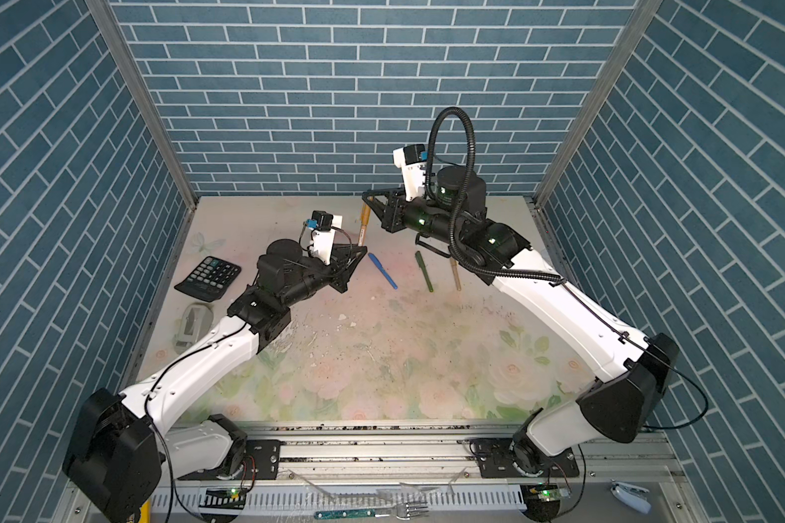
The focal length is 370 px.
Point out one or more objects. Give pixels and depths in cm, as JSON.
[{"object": "blue pen cap", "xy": [374, 259], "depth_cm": 107.8}, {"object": "green pen", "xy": [428, 279], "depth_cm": 103.5}, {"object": "black calculator", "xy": [209, 280], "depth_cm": 100.6}]
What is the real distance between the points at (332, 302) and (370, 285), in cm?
11.9
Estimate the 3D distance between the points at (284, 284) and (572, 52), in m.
0.900
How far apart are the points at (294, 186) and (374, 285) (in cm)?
45.0
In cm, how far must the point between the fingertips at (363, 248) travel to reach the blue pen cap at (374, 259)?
35.1
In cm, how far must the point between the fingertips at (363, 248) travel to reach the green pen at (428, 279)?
37.1
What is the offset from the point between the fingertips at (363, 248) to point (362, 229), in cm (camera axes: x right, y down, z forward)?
-0.4, -3.8, -2.4
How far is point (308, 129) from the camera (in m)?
1.064
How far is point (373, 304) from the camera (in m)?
0.992
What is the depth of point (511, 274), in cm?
49.5
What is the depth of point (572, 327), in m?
0.459
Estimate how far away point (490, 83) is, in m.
0.960
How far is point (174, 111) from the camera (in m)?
1.016
